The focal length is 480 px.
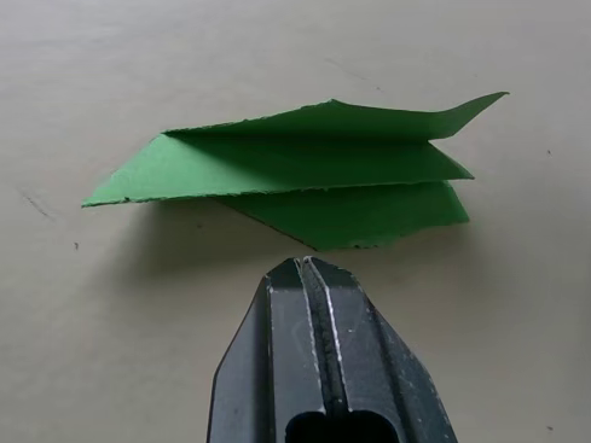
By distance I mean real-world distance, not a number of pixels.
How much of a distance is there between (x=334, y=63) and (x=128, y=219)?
14.3 cm

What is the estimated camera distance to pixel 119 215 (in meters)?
0.154

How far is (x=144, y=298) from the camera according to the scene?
0.142 meters

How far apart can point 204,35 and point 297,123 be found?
0.092 meters

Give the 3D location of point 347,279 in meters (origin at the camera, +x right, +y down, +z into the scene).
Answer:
(0.008, 0.010, 0.079)

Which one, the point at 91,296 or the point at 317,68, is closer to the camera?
the point at 91,296

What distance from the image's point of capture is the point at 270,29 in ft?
0.805

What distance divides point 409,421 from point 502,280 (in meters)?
0.142

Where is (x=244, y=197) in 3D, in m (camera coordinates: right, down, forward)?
(-0.018, -0.008, 0.166)

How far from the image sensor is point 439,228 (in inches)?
7.68

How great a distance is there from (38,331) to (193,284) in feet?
0.154

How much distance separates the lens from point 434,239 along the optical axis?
0.190 metres

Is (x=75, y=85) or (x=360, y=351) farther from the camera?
(x=75, y=85)

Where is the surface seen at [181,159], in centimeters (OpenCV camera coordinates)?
(-3.7, -2.0, 15.2)

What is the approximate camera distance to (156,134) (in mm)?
175

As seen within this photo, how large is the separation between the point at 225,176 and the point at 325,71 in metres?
0.112

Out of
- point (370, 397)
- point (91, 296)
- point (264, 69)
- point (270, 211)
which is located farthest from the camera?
point (264, 69)

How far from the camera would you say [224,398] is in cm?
6.2

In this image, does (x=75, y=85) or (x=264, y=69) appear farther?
(x=264, y=69)

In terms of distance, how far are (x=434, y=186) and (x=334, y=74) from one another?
0.263 ft

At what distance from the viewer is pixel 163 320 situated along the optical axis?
0.456ft

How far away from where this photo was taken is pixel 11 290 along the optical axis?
12.9 cm

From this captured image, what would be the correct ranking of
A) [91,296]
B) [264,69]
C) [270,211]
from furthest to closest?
[264,69] → [270,211] → [91,296]
